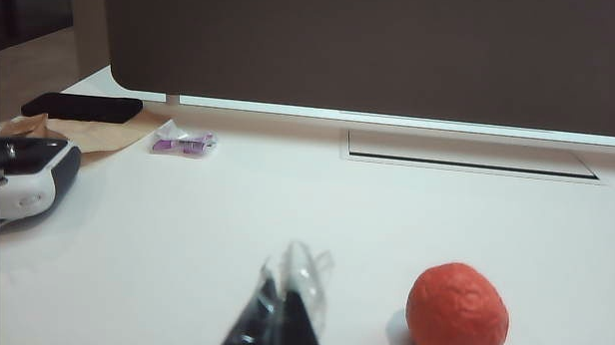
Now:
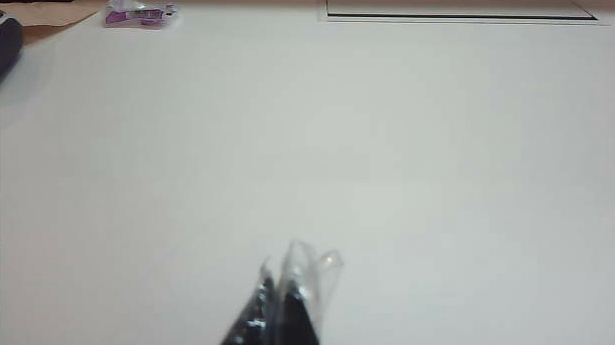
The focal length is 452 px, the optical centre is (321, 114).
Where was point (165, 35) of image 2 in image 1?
[203, 164]
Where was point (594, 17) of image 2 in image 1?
[595, 176]
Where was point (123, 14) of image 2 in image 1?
[168, 143]
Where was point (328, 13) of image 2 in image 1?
[350, 151]
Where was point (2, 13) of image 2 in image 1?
[67, 140]
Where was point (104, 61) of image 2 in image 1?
[149, 189]
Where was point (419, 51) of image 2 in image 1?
[432, 200]
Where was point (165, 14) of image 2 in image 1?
[205, 146]
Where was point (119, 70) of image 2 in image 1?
[161, 200]
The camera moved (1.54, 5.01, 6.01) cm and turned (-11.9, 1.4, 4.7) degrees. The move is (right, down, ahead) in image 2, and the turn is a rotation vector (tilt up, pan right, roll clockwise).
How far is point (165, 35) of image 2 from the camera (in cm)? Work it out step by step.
In image 1: (203, 164)
Lens distortion: small
Corrected for the turn = (203, 164) rotated by (11.9, -1.4, -4.7) degrees = (192, 80)
Parallax in y = 80 - 35 = 45 px
Pixels from centre = 80 - 114 = -34 px
Depth = (focal length * move down - pixels from centre * move ahead) / parallax = (452 * 5.01 - (-34) * 6.01) / 45 = (2264.52 - (-204.34)) / 45 = 2468.86 / 45 = 54.9 cm
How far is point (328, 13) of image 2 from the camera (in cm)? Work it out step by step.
In image 1: (350, 151)
Lens distortion: small
Corrected for the turn = (350, 151) rotated by (11.9, -1.4, -4.7) degrees = (338, 55)
Parallax in y = 55 - 13 = 42 px
Pixels from centre = 55 - 114 = -59 px
Depth = (focal length * move down - pixels from centre * move ahead) / parallax = (452 * 5.01 - (-59) * 6.01) / 42 = (2264.52 - (-354.59)) / 42 = 2619.11 / 42 = 62.4 cm
